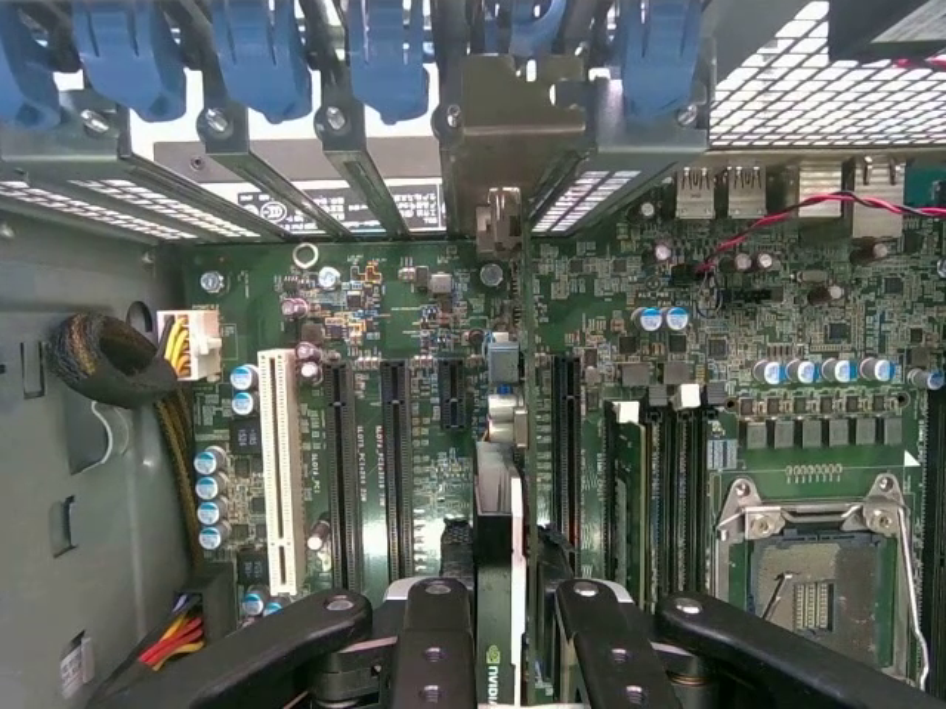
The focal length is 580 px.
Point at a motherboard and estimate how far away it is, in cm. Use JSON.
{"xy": [711, 427], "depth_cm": 21.6}
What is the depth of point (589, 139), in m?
0.102
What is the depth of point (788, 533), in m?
0.218
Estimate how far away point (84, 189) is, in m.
0.121
